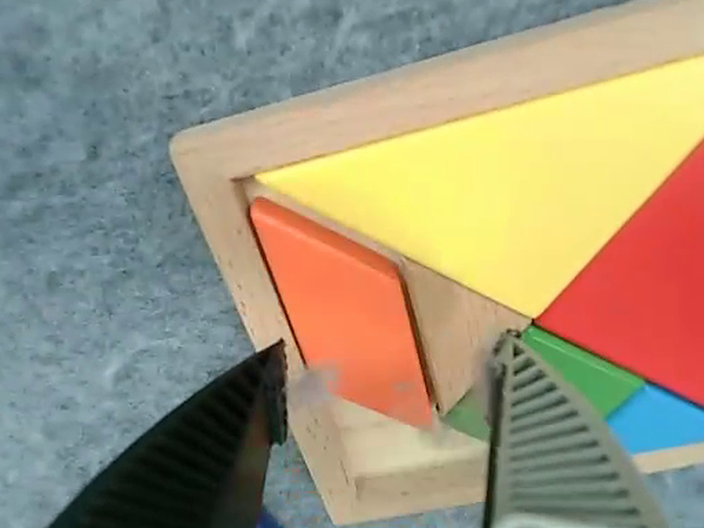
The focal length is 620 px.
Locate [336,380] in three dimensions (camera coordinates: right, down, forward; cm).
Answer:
(-0.4, 2.8, 14.8)

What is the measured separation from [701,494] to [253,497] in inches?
5.74

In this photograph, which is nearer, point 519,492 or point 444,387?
point 519,492

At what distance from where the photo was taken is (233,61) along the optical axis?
116 millimetres

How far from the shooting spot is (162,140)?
123 millimetres

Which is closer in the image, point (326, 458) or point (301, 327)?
point (301, 327)

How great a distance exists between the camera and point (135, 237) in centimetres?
13.5

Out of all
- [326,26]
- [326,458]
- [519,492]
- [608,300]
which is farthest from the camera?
[326,458]

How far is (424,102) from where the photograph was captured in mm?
113

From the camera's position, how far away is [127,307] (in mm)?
145

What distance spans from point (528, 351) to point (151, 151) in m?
0.084

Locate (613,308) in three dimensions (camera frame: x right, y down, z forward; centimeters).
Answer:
(5.7, 1.0, 13.9)

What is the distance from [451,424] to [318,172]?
76 mm

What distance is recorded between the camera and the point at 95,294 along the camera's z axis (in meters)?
0.143

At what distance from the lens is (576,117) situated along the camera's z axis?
0.115 meters

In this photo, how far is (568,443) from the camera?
94 millimetres

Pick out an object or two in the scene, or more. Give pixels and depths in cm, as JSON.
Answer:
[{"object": "tray", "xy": [432, 85], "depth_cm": 11.1}, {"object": "orange parallelogram", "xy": [348, 310], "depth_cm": 13.7}]

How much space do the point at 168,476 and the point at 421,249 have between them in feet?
0.216
